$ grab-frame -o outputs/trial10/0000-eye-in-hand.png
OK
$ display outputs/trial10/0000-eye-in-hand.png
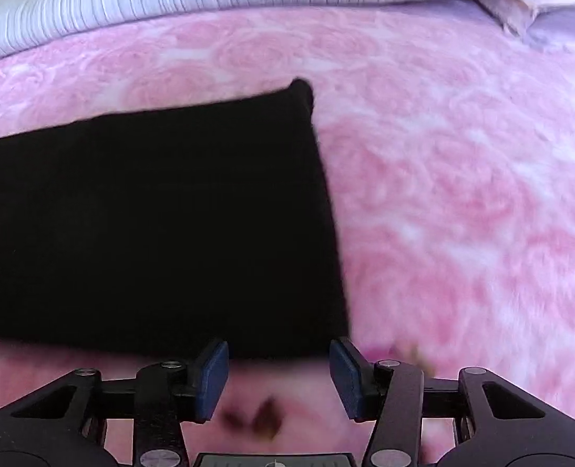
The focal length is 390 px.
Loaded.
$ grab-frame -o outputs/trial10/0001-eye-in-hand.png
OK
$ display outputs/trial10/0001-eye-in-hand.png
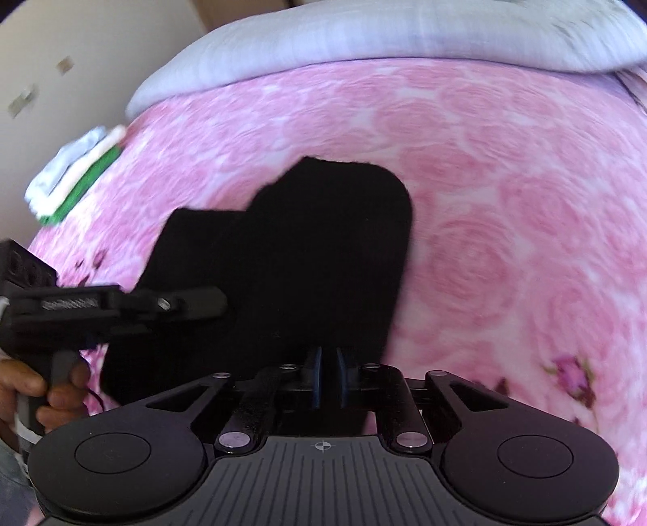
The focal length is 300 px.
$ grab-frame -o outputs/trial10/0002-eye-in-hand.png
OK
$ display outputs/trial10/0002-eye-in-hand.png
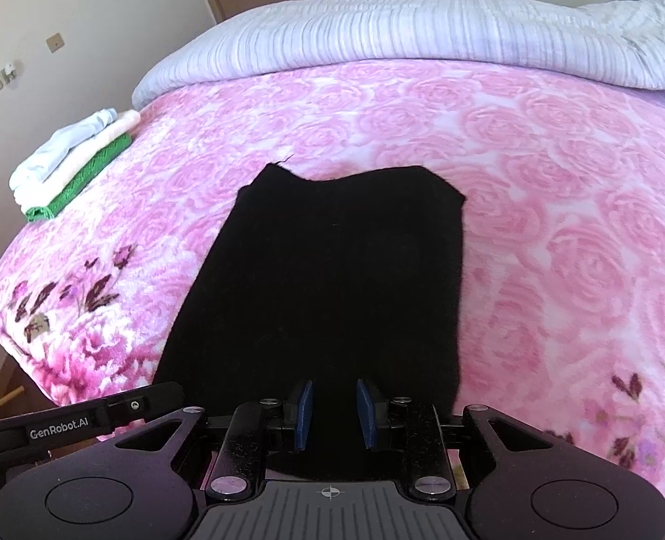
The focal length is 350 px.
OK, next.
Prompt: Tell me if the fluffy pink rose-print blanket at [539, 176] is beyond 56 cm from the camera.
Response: no

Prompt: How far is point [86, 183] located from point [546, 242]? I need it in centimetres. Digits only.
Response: 82.8

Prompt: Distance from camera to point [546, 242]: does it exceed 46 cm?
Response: no

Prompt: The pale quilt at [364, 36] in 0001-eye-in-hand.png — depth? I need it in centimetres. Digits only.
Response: 49.9

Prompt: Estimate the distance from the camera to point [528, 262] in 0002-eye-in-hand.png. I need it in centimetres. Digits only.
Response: 26.1

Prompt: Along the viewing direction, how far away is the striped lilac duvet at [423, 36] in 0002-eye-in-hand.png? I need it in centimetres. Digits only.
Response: 57.7

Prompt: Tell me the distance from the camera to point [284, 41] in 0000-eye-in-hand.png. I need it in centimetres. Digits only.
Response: 49.9

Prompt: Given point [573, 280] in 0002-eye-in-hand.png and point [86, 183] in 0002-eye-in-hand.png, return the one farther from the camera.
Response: point [86, 183] in 0002-eye-in-hand.png

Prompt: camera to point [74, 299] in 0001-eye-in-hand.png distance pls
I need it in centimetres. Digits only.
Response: 11.5

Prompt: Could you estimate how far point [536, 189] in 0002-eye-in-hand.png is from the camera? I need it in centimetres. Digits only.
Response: 32.1

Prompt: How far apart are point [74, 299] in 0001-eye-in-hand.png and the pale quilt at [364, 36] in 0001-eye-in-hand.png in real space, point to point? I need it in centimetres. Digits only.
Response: 70.6

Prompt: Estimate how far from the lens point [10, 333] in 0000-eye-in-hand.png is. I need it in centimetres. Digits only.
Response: 18.3

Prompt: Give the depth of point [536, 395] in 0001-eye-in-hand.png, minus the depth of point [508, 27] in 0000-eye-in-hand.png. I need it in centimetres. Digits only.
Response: -42.3

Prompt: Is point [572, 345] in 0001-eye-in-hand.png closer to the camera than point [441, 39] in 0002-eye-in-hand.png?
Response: yes

